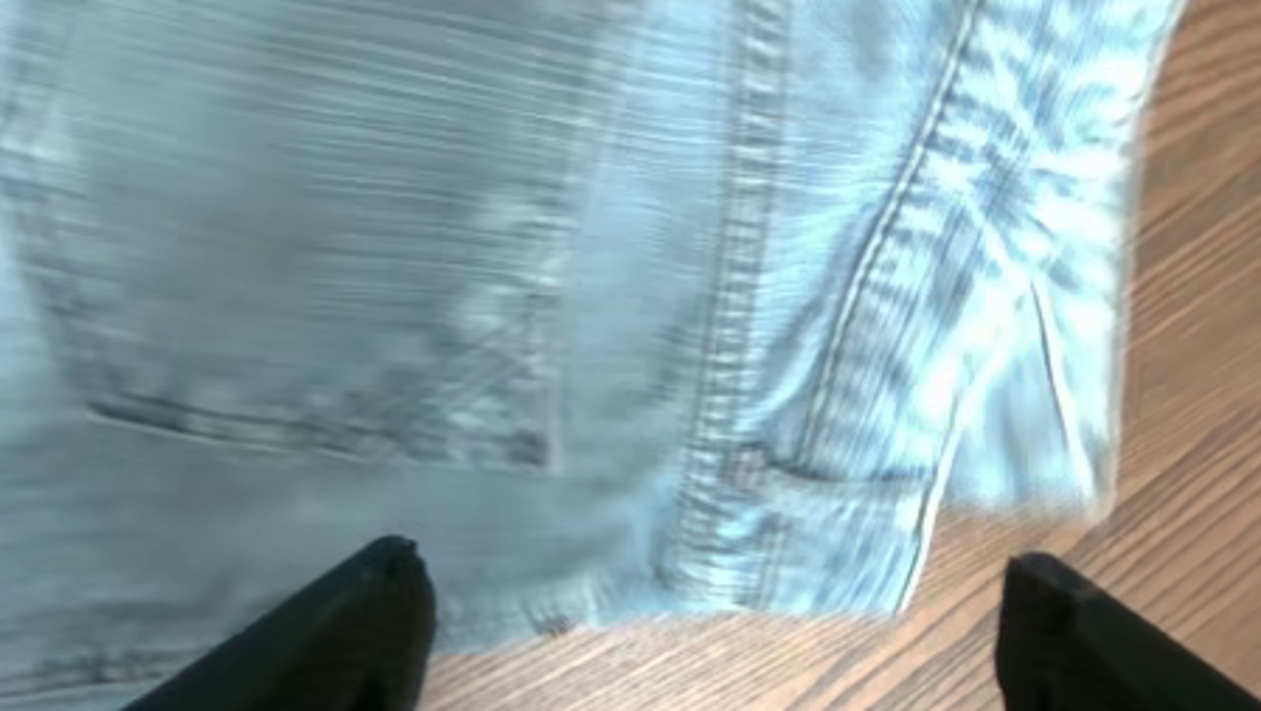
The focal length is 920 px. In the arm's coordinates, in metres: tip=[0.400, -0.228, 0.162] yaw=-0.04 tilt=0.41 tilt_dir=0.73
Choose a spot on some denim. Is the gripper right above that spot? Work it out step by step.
Denim: pixel (495, 200)
Going straight down, the gripper lands at: (535, 278)
Offset right in the picture ~ -0.010 m
Offset up in the picture ~ 0.023 m
Picture right, in the arm's axes = (cos(yaw), sin(yaw)) = (cos(-0.04), sin(-0.04)) = (0.999, -0.040)
Picture up, in the arm's axes = (-sin(yaw), cos(yaw)) = (0.040, 0.999)
Move = offset right * picture right + offset up * picture up = -0.010 * (0.999, -0.040) + 0.023 * (0.040, 0.999) = (-0.009, 0.023) m
New position = tip + move = (0.400, -0.228) + (-0.009, 0.023) = (0.391, -0.205) m
Length of the move = sqrt((-0.009)**2 + 0.023**2) = 0.025 m
Lined up (within 0.02 m)? 0.025 >= 0.02, so no
